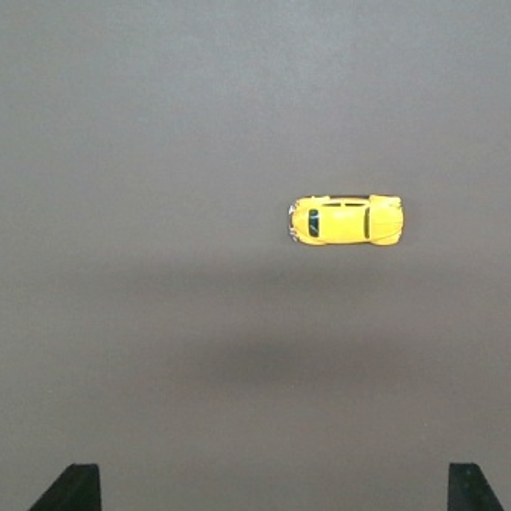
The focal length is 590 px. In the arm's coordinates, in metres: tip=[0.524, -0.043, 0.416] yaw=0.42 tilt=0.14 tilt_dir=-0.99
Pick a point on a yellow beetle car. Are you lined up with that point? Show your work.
Yellow beetle car: pixel (320, 219)
Spot straight below the gripper: (292, 218)
Gap right in the image ≈ 0.025 m
Gap up in the image ≈ 0.001 m
Image right, in the arm's axes = (cos(yaw), sin(yaw)) = (cos(0.42), sin(0.42)) = (0.913, 0.408)
Image up, in the arm's axes = (-sin(yaw), cos(yaw)) = (-0.408, 0.913)
Move = gap right · image right + gap up · image up = 0.025 · (0.913, 0.408) + 0.001 · (-0.408, 0.913) = (0.022, 0.011) m
Target = tip + move = (0.524, -0.043) + (0.022, 0.011) = (0.546, -0.032) m
Distance to move = √(0.022² + 0.011²) = 0.025 m
Lined up (within 0.02 m)? 0.025 ≥ 0.02, so no
